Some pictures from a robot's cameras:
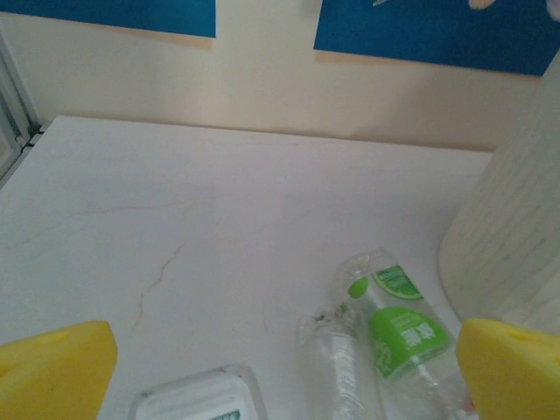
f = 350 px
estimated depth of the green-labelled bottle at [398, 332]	0.260 m
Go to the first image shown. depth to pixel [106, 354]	0.091 m
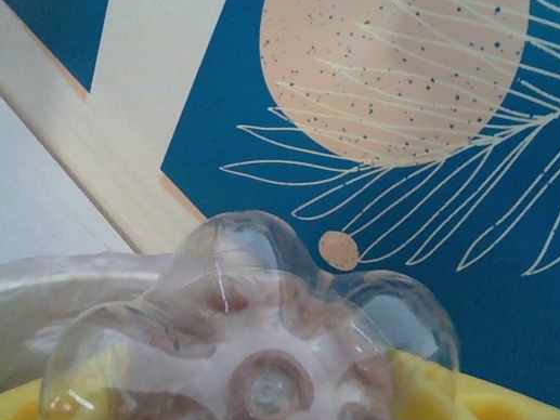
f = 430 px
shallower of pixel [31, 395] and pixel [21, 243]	Pixel [31, 395]
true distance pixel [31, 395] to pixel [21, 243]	0.446 m
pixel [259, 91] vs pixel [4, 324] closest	Pixel [4, 324]
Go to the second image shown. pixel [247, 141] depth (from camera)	0.357 m
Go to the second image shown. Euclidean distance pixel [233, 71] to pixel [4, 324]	0.264 m
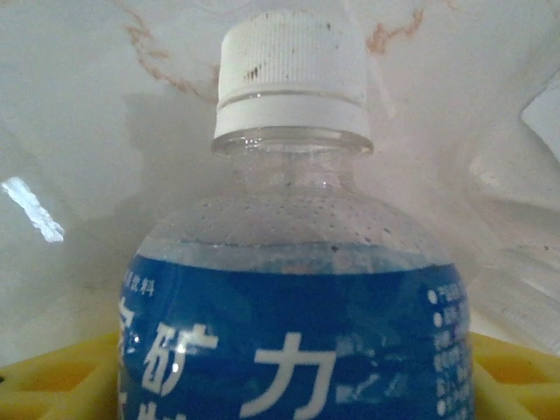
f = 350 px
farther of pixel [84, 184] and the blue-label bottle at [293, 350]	Pixel [84, 184]
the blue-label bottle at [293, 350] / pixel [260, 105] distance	0.045 m
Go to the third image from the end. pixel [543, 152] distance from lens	0.237 m
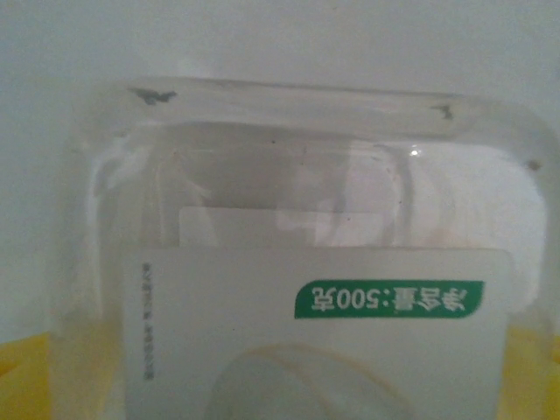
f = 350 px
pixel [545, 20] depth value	0.105 m
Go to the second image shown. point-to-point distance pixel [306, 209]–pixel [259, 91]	0.100 m
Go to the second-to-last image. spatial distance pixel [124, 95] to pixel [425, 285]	0.074 m
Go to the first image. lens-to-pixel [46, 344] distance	0.077 m
